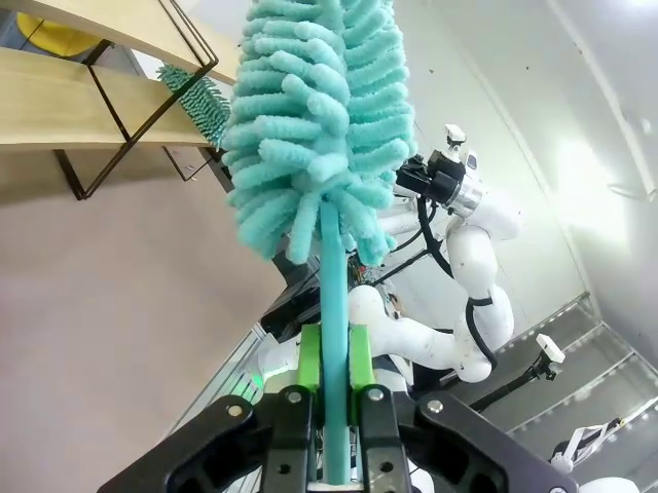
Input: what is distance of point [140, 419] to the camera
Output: 1.5ft
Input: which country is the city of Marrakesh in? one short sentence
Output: Marrakesh is in Morocco.
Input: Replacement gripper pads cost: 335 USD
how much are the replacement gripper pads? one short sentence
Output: The replacement gripper pads cost 335 USD.
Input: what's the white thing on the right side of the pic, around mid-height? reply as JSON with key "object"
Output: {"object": "robot arm"}
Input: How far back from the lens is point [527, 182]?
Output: 10.8ft
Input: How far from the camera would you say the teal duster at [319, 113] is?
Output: 0.4ft
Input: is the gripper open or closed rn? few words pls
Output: Closed on a handle
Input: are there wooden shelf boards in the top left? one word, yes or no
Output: Yes
